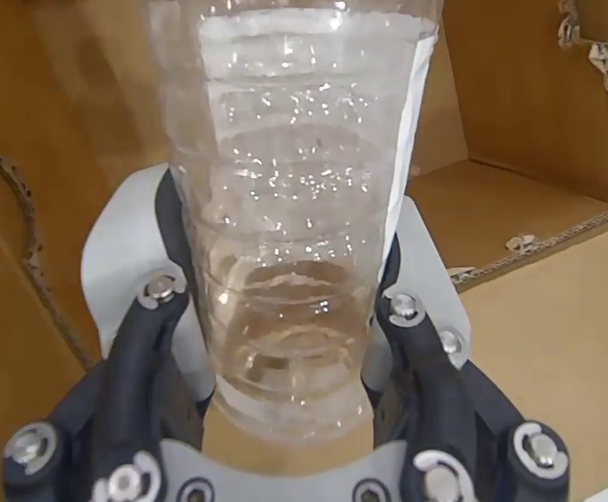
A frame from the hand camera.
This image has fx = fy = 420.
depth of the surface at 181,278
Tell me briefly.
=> 9.5 centimetres, roughly.
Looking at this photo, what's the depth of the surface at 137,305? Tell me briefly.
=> Roughly 8.9 centimetres from the viewpoint.
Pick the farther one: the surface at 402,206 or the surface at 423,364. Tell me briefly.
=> The surface at 402,206.
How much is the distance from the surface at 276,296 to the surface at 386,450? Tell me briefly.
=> Somewhere around 4.4 centimetres.
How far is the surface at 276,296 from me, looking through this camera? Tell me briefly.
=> I'd say 10.2 centimetres.
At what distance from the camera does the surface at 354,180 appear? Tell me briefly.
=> Somewhere near 8.9 centimetres.
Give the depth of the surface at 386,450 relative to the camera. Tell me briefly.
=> I'd estimate 6.9 centimetres.
